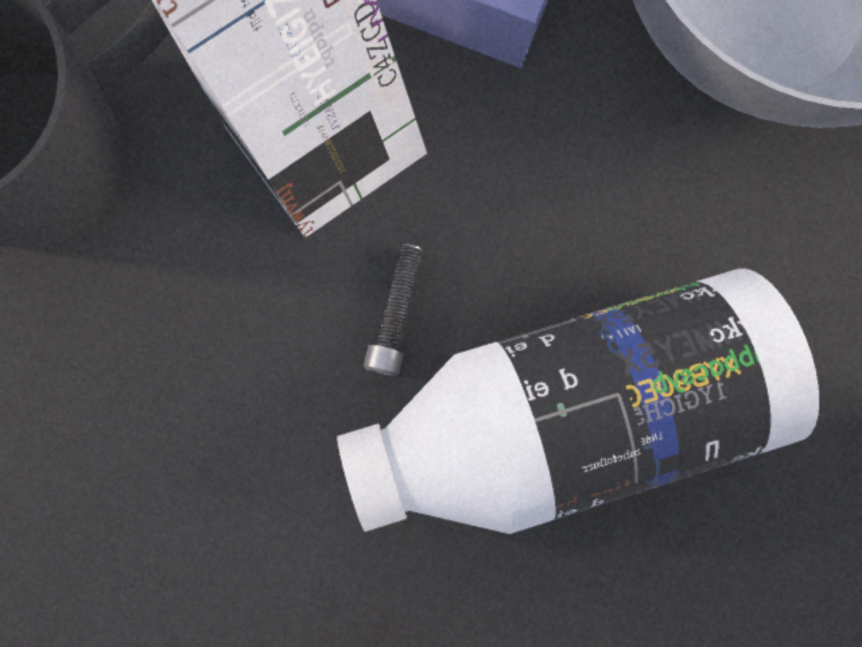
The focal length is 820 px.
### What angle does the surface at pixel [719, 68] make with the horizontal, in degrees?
Approximately 88 deg.

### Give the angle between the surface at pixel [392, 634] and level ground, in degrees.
Approximately 0 deg.

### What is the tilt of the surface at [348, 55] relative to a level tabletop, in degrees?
Approximately 67 deg.

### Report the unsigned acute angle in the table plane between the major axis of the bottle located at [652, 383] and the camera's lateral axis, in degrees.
Approximately 17 deg.

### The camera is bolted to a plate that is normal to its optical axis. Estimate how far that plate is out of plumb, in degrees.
Approximately 82 deg.

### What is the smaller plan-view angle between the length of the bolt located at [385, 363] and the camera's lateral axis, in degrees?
Approximately 76 deg.

